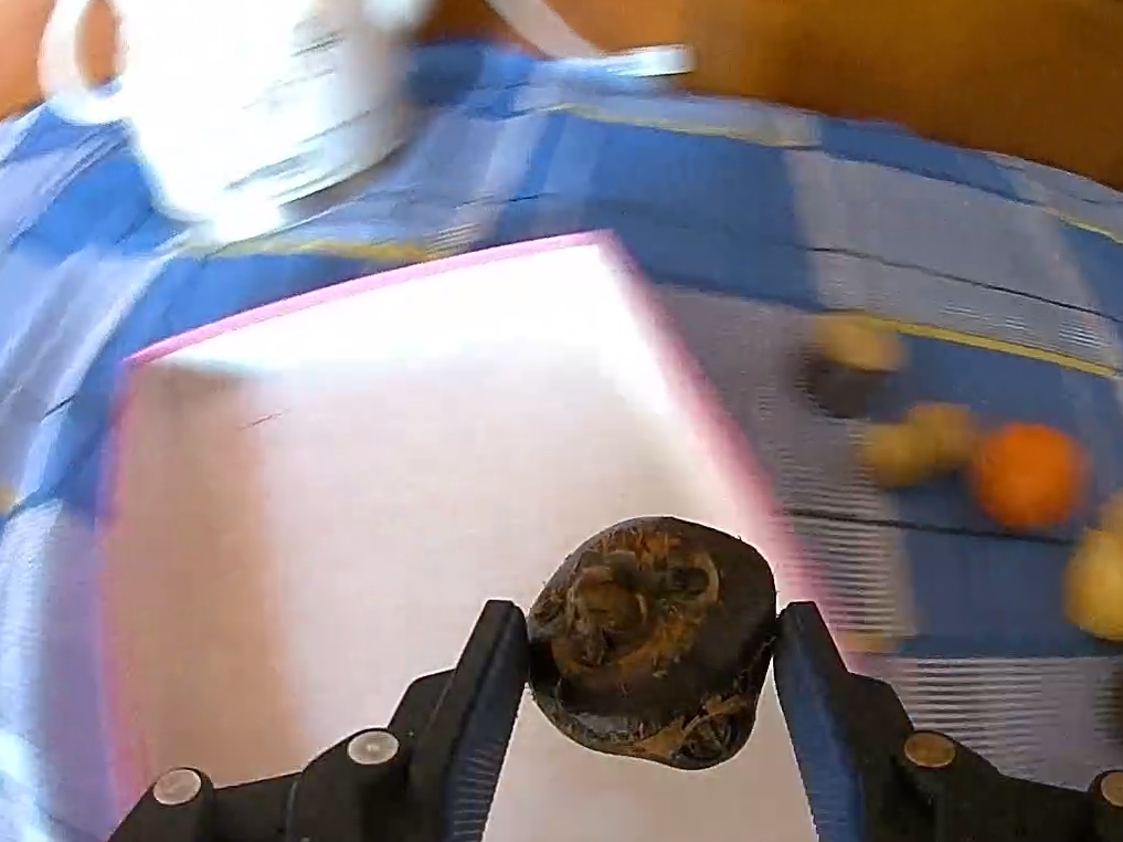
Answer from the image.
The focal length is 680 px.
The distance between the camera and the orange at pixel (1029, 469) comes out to 8.6 in.
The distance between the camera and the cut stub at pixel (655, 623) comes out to 4.1 in.
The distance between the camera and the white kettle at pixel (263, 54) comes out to 8.9 in.
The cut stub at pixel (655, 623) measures 1.6 in across.
